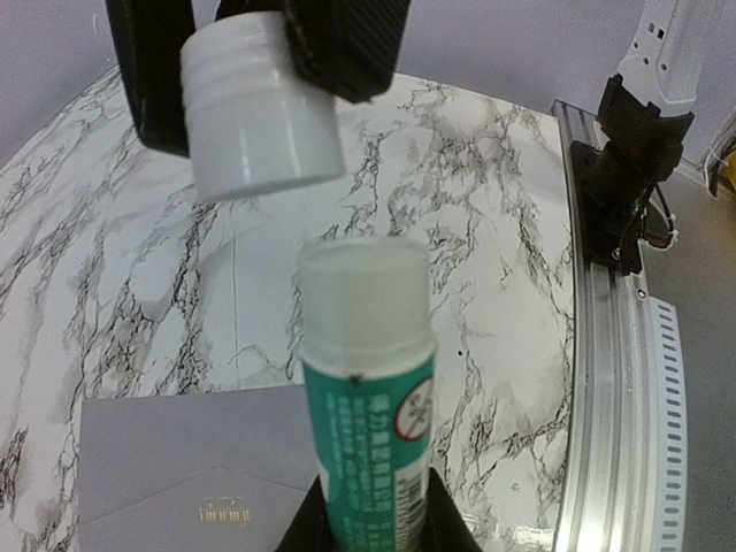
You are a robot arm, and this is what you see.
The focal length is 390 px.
closer: the point at (414, 221) or the point at (161, 372):
the point at (161, 372)
the point at (528, 255) depth:
323 millimetres
real distance the point at (652, 16) to the point at (528, 255):
236 millimetres
the point at (582, 278)/the point at (652, 16) closer to camera:
the point at (652, 16)
